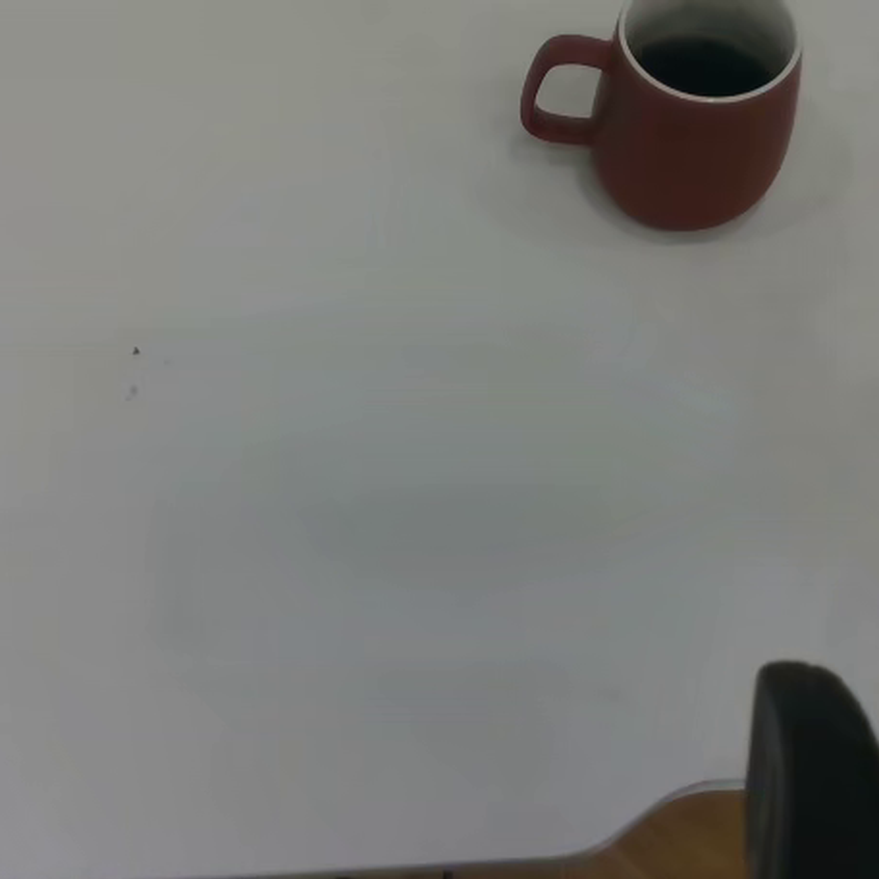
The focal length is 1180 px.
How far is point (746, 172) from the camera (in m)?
0.539
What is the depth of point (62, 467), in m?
0.522
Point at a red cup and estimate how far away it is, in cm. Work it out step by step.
Position in the image: (687, 162)
Opposite edges: (521, 114), (793, 114)
Size in the image = 793 - 521 = 272 px
Actual size ~ 13.2 cm
Distance from the camera = focal length * actual size / size in the image = 1180 * 13.2 / 272 = 57.3 cm
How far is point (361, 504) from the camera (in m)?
0.514
